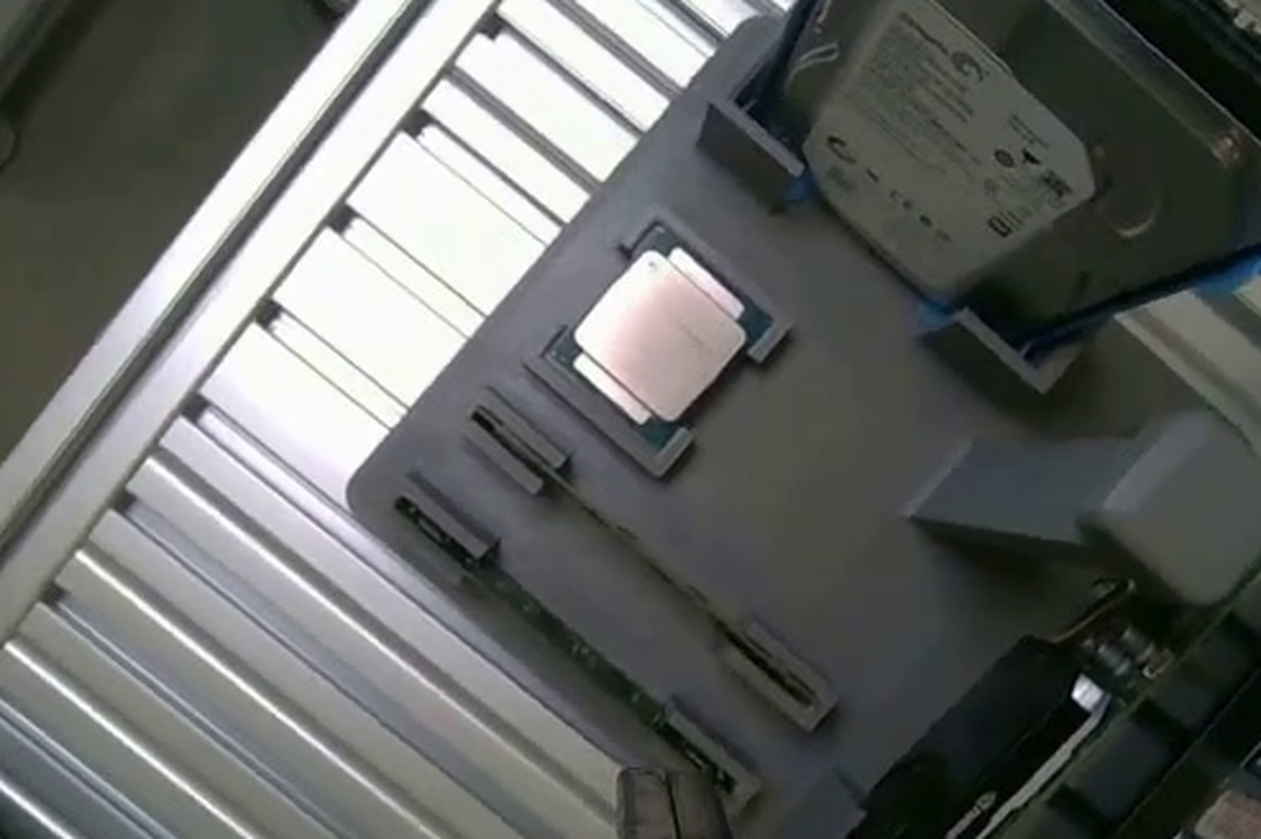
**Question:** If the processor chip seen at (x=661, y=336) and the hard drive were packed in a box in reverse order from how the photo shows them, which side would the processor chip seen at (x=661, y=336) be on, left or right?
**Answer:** right

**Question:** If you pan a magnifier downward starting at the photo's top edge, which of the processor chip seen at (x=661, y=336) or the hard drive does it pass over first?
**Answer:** the hard drive

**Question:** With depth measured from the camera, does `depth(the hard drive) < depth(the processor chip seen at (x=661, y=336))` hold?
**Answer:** yes

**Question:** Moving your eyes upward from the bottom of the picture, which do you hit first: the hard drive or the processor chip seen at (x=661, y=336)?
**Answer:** the processor chip

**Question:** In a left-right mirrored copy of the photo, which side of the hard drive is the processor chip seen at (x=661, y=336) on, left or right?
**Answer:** right

